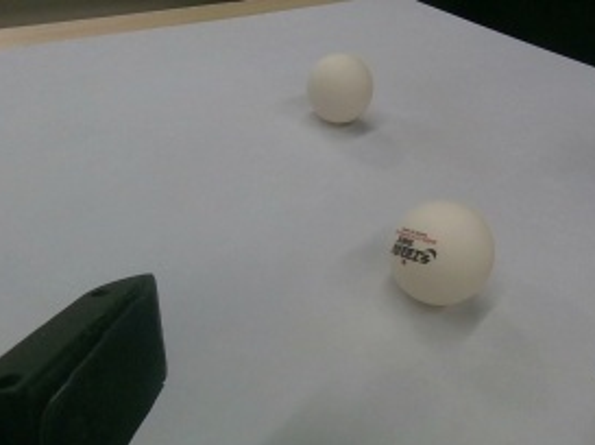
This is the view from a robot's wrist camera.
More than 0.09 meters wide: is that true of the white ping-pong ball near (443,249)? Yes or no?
no
